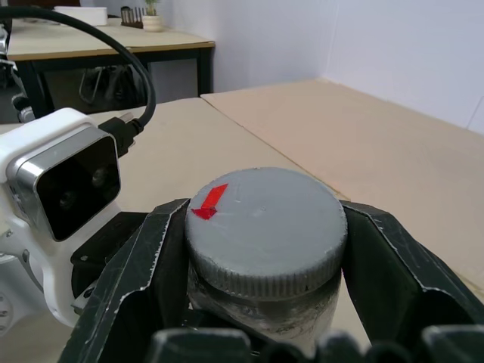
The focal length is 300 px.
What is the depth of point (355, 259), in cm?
8.2
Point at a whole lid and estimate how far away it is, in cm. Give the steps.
Pixel: (265, 227)
Edges: (186, 234), (346, 234)
Size in pixels = 346 - 186 = 160 px
True size ~ 4.4 cm
Depth = focal length * true size / size in pixels = 300 * 4.4 / 160 = 8.2 cm
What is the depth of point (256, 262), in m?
0.074
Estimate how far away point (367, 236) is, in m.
0.076
